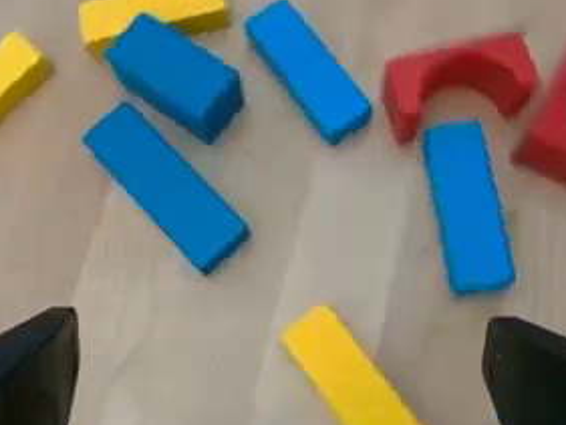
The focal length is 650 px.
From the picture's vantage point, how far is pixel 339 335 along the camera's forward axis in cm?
27.4

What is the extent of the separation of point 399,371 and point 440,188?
0.269ft

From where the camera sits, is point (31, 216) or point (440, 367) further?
point (31, 216)

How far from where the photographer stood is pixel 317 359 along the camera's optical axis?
27.2cm

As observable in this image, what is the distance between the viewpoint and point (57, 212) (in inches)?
12.41

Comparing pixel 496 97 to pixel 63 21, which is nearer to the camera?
pixel 496 97

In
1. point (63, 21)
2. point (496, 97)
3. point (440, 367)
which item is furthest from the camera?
point (63, 21)

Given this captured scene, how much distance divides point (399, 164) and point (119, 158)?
0.435ft

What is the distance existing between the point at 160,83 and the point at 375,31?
11.5 centimetres

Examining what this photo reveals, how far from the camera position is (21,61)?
1.073 feet

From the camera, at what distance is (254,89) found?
0.332 meters

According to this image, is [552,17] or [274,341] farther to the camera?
[552,17]

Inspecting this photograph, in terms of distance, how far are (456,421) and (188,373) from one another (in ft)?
0.381

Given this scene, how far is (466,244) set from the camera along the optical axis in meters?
0.286

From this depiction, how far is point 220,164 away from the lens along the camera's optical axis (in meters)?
0.319

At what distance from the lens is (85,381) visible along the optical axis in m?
0.288

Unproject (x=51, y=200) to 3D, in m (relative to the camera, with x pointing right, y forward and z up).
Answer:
(-0.116, 0.318, 0.006)

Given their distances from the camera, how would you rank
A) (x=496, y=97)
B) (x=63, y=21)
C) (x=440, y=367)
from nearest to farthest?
(x=440, y=367), (x=496, y=97), (x=63, y=21)

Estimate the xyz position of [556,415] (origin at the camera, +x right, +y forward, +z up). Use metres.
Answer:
(0.037, 0.091, -0.028)

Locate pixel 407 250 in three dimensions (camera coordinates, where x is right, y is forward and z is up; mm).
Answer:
(56, 301, -18)

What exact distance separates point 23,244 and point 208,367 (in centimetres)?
11.1

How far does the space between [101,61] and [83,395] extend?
17.2cm

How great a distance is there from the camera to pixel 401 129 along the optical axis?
0.306 meters
